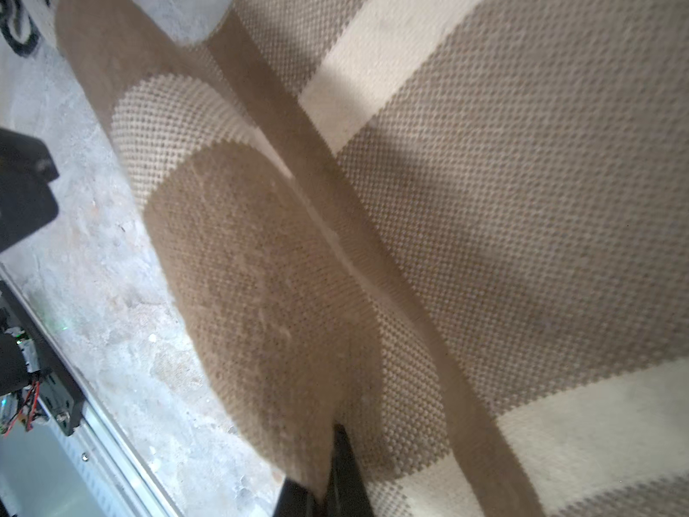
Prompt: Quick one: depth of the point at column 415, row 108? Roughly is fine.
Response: roughly 11 cm

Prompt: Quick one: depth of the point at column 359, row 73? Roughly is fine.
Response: roughly 12 cm

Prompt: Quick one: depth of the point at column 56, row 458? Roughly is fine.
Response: roughly 36 cm

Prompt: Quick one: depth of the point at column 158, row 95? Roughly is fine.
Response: roughly 9 cm

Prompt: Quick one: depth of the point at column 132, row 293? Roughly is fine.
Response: roughly 23 cm

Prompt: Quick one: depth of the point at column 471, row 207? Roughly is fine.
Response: roughly 11 cm

